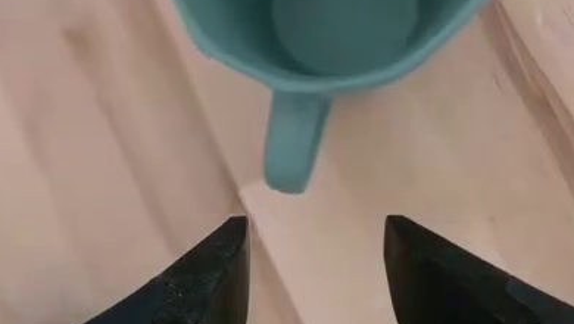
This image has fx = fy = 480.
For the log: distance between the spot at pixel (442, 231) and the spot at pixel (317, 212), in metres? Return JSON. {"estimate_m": 0.055}
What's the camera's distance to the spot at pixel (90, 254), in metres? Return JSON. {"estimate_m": 0.241}
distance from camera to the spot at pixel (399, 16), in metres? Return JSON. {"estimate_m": 0.206}
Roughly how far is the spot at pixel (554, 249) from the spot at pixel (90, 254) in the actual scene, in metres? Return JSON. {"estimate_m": 0.215}
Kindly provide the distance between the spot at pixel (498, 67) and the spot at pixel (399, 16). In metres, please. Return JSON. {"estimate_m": 0.047}
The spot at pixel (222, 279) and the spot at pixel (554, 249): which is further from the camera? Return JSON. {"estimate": "spot at pixel (554, 249)"}
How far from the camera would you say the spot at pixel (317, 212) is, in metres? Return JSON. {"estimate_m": 0.219}
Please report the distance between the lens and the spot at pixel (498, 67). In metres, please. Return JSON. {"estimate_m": 0.203}
